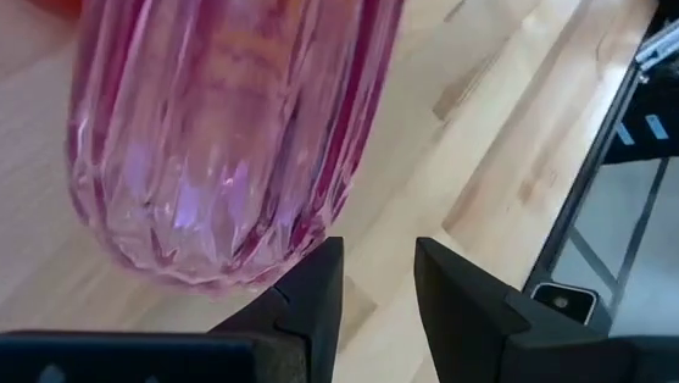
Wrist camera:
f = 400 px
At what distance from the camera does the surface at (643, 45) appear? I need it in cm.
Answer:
42.2 centimeters.
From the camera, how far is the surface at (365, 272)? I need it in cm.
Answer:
23.9 centimeters.
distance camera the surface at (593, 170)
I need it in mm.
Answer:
363 millimeters.
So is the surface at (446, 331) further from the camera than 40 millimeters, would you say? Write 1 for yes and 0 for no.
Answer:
1
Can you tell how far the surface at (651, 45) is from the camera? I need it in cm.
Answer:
41.7 centimeters.
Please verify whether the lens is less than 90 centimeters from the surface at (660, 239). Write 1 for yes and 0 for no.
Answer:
0
